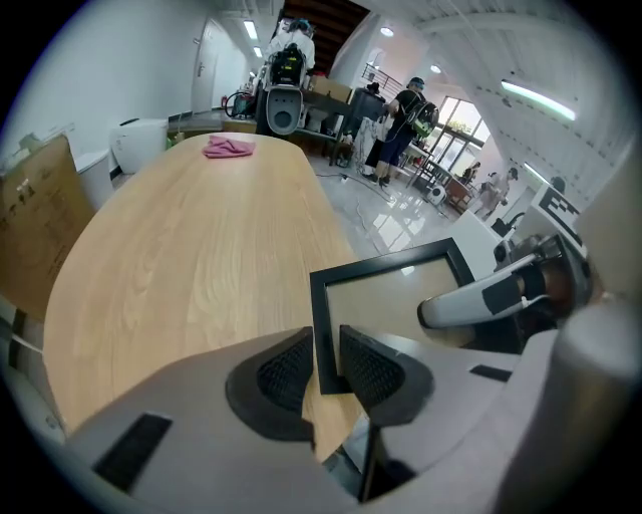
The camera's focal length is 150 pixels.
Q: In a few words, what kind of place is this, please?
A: A bright indoor workspace
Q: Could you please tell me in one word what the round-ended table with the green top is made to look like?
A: Wood, not green
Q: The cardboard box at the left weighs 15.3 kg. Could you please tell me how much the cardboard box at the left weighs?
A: The cardboard box at the left weighs 15.3 kg.
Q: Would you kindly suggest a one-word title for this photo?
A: Workshop
Q: Give me the range from the camera to the pink cloth at pixel [229, 148]. Give it in centimetres. Digits only.
A: 34.7
